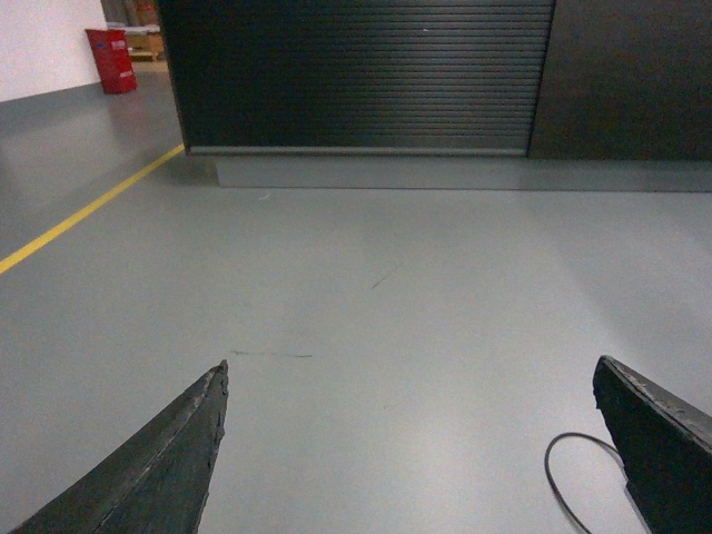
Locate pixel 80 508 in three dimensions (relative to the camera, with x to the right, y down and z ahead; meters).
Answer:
(-0.040, 0.032, 0.064)

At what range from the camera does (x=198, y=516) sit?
0.291ft

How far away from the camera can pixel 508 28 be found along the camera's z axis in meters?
1.486

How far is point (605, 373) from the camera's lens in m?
0.093

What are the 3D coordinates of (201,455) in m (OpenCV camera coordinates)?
(-0.032, 0.034, 0.086)

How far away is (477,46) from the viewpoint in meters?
1.529

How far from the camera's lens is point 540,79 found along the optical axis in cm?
155.8

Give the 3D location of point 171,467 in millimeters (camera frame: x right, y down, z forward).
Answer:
(-33, 32, 75)

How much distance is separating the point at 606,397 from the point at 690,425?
1.7cm

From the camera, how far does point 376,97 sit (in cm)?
165.2

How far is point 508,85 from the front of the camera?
5.189 feet

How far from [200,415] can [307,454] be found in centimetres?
73.2

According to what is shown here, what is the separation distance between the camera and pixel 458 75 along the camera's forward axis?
158.5cm

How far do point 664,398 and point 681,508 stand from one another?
1.8cm

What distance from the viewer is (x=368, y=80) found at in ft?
5.328
